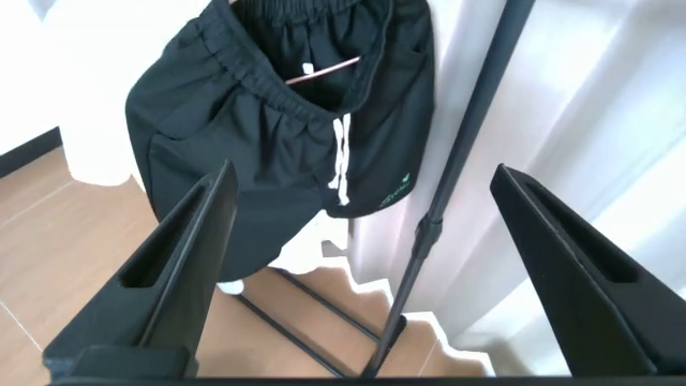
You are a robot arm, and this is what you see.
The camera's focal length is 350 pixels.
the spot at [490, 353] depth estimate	111 centimeters
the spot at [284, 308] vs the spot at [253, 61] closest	The spot at [253, 61]
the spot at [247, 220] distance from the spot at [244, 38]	28 centimeters
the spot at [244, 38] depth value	33 centimeters
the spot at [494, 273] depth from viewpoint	81 centimeters
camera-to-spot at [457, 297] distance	103 centimeters
